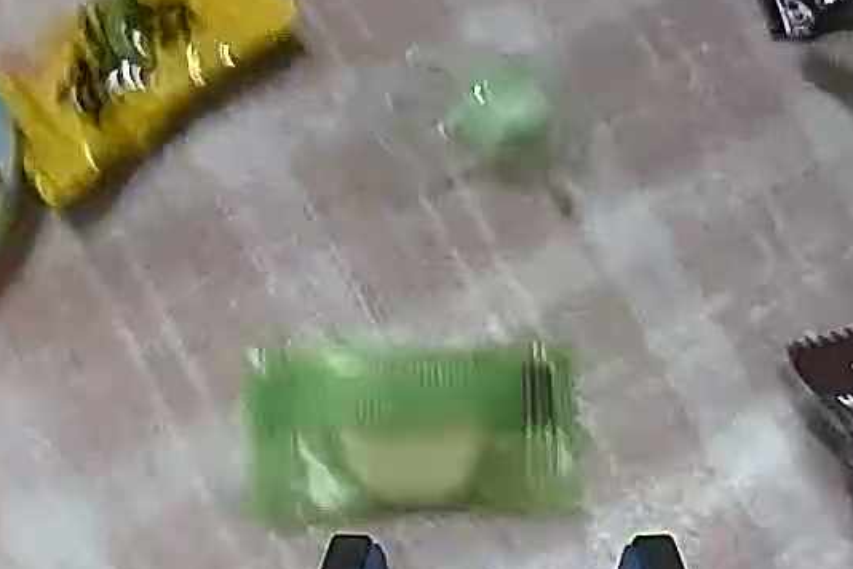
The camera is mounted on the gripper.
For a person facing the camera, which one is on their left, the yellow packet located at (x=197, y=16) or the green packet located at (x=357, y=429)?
the green packet
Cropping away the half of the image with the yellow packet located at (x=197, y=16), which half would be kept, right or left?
right
